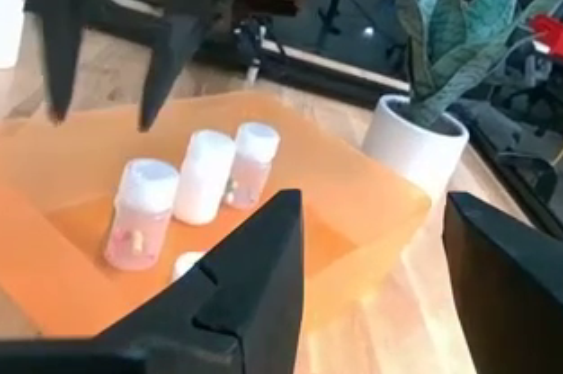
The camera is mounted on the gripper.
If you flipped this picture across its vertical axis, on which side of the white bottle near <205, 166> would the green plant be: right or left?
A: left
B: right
A
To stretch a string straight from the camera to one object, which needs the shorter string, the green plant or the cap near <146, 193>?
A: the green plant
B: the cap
B
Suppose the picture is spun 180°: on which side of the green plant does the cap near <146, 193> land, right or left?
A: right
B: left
A
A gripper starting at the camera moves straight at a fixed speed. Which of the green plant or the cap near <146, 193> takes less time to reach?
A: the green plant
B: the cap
B
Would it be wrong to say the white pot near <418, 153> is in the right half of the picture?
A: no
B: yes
A
